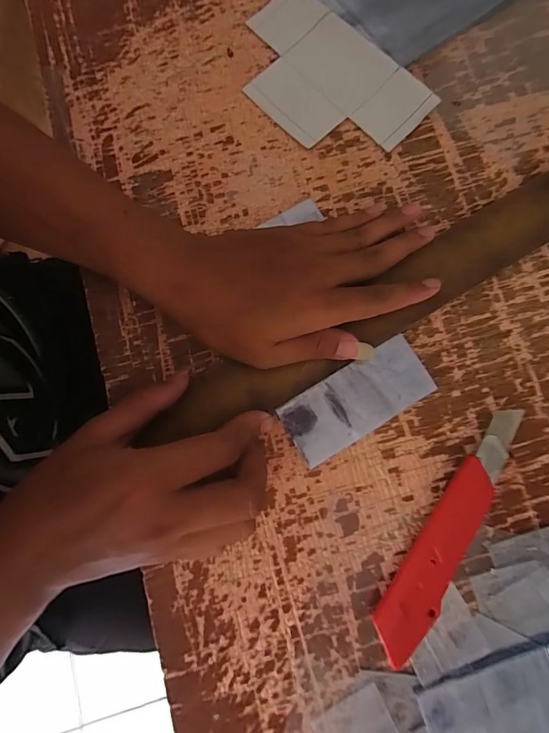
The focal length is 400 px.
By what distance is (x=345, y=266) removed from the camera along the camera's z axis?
26.6 cm

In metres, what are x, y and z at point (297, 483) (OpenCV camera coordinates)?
(0.016, 0.079, 0.279)

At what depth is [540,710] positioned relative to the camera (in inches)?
9.83

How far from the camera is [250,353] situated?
0.256 meters

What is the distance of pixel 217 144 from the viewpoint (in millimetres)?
312

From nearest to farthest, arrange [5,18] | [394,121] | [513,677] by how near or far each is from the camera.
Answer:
[513,677]
[394,121]
[5,18]

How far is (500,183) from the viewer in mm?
306

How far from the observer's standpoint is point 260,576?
272 millimetres

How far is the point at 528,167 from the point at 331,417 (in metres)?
0.258

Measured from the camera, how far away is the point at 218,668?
26.6 cm

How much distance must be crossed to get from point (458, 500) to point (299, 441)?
0.355 feet

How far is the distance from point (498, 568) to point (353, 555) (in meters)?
0.095

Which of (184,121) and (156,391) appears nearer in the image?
(156,391)

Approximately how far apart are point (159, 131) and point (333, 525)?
327 mm

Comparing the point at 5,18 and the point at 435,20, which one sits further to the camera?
the point at 5,18

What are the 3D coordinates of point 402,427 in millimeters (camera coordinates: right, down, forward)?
(90, 42, 282)

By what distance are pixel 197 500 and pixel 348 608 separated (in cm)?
13.0

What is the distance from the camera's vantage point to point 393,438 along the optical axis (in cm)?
28.1

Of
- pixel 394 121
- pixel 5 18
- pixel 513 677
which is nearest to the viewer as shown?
pixel 513 677

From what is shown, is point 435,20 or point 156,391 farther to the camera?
point 435,20

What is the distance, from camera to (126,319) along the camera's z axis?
29.7 cm

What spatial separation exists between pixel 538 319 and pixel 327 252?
169 mm

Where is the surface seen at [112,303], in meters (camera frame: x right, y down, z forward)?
(-0.120, -0.048, 0.299)
